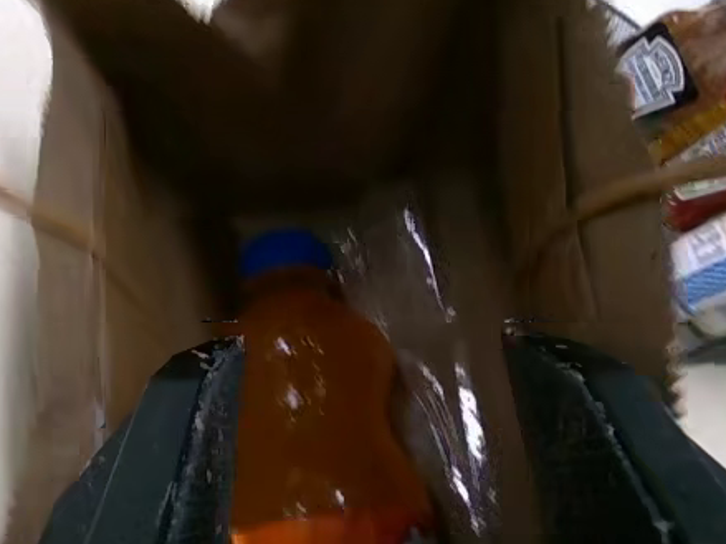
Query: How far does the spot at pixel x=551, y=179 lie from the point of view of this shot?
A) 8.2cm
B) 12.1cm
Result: B
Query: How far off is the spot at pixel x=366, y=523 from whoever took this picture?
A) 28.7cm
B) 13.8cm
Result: B
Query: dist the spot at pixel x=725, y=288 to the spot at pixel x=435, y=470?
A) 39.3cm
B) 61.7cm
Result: A
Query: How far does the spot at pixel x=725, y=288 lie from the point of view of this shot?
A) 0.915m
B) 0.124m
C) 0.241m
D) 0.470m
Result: D
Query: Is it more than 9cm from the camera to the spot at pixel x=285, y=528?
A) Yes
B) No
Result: A
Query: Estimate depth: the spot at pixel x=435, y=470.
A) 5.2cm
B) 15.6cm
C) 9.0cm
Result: B
